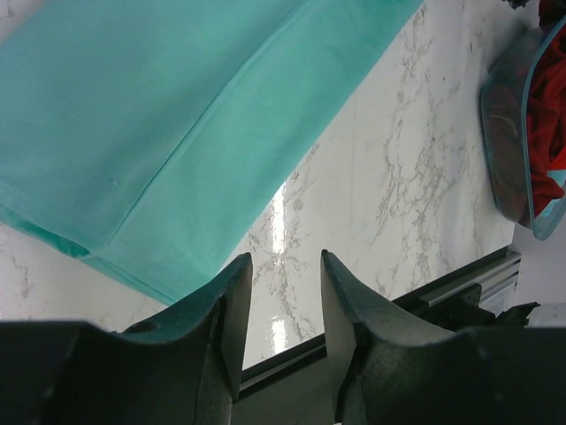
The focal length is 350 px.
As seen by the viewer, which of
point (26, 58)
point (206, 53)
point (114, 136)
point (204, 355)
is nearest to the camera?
point (204, 355)

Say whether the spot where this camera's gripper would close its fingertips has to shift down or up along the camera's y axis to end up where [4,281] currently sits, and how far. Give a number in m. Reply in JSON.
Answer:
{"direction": "down", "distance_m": 0.025}

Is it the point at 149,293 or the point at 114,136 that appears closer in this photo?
the point at 114,136

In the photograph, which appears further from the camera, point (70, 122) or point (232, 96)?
point (232, 96)

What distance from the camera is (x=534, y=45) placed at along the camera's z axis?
0.480 m

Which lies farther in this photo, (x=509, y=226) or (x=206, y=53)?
(x=509, y=226)

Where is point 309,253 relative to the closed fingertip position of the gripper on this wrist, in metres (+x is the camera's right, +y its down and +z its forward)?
(0.026, 0.025, 0.235)

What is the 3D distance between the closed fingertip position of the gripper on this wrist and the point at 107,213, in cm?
16.7

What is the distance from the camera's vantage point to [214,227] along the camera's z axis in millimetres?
307

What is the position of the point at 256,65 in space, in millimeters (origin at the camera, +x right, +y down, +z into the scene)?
(-28, -128, 299)

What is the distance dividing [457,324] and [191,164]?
52.7cm

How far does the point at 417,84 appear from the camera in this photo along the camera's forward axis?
43.7 cm

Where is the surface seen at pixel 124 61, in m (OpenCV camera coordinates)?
(-0.113, -0.106, 0.238)

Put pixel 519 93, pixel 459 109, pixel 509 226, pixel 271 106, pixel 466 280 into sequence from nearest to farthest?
pixel 271 106
pixel 519 93
pixel 459 109
pixel 466 280
pixel 509 226

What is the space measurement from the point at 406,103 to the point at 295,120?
6.96 inches

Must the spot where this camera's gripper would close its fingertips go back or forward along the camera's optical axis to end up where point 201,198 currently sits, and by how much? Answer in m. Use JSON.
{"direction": "forward", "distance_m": 0.145}

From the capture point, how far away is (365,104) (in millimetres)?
388

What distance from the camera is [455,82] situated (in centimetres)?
48.9

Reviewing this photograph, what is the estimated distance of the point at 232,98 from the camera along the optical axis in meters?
0.292

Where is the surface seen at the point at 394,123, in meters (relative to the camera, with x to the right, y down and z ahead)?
(0.132, -0.112, 0.426)

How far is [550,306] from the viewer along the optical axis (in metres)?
0.481

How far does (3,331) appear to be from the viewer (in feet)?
0.110

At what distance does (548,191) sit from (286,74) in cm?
48.5

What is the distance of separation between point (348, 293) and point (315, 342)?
1.158ft

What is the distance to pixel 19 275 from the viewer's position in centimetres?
22.7

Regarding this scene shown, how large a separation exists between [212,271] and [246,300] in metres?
0.196

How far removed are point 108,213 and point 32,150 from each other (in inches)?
2.41
